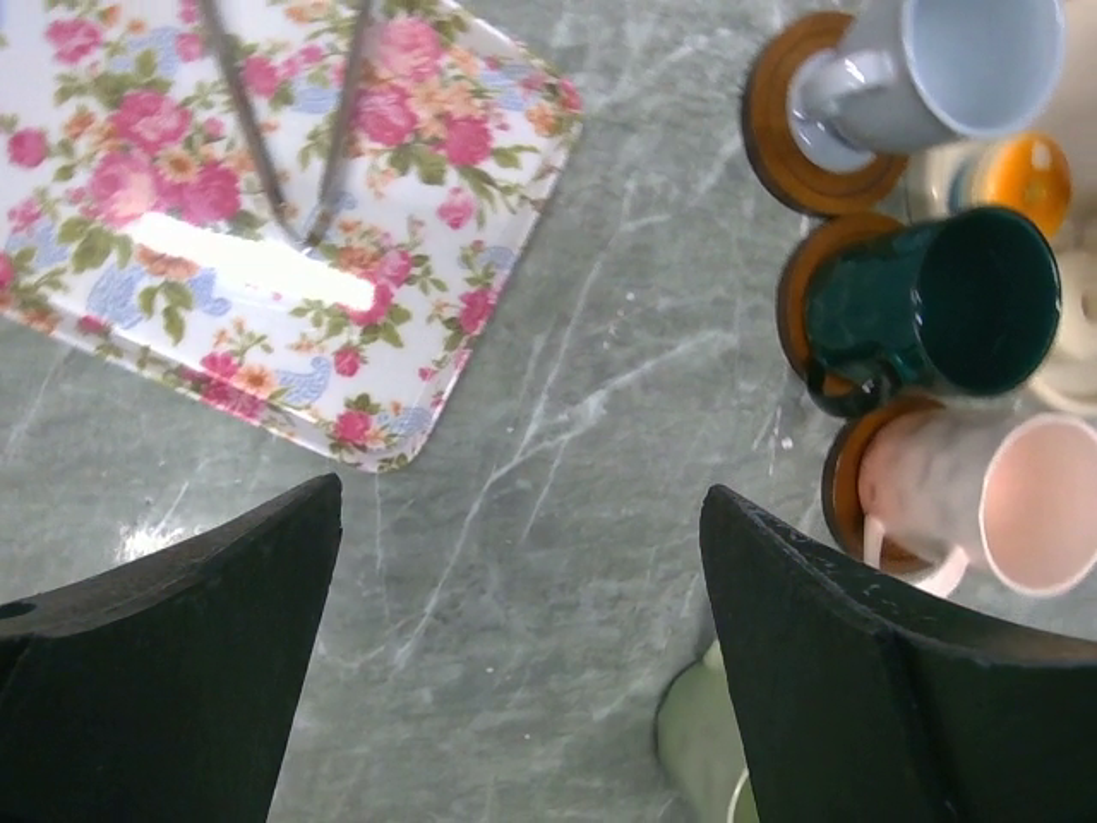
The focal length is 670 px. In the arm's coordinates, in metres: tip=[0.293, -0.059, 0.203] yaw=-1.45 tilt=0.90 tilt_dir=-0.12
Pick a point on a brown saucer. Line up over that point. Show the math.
Brown saucer: pixel (806, 187)
Going straight down, the gripper lands at: (425, 443)
Offset right in the image ≈ 0.204 m
Offset up in the image ≈ 0.142 m
Image right, in the arm's axes = (cos(yaw), sin(yaw)) = (cos(-1.45), sin(-1.45)) = (0.121, -0.993)
Image up, in the arm's axes = (-sin(yaw), cos(yaw)) = (0.993, 0.121)
Move = offset right × image right + offset up × image up = 0.204 × (0.121, -0.993) + 0.142 × (0.993, 0.121) = (0.166, -0.185) m
New position = tip + move = (0.293, -0.059) + (0.166, -0.185) = (0.459, -0.244) m
Distance to move = √(0.166² + (-0.185)²) = 0.249 m
Already lined up (within 0.02 m)? 0.249 ≥ 0.02, so no
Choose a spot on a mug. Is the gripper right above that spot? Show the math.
Mug: pixel (943, 307)
Going straight down, the gripper lands at: (425, 443)
Offset right in the image ≈ 0.278 m
Offset up in the image ≈ 0.076 m
Image right, in the arm's axes = (cos(yaw), sin(yaw)) = (cos(-1.45), sin(-1.45)) = (0.121, -0.993)
Image up, in the arm's axes = (-sin(yaw), cos(yaw)) = (0.993, 0.121)
Move = offset right × image right + offset up × image up = 0.278 × (0.121, -0.993) + 0.076 × (0.993, 0.121) = (0.109, -0.267) m
New position = tip + move = (0.293, -0.059) + (0.109, -0.267) = (0.402, -0.326) m
Distance to move = √(0.109² + (-0.267)²) = 0.288 m
Lined up (within 0.02 m)? 0.288 ≥ 0.02, so no
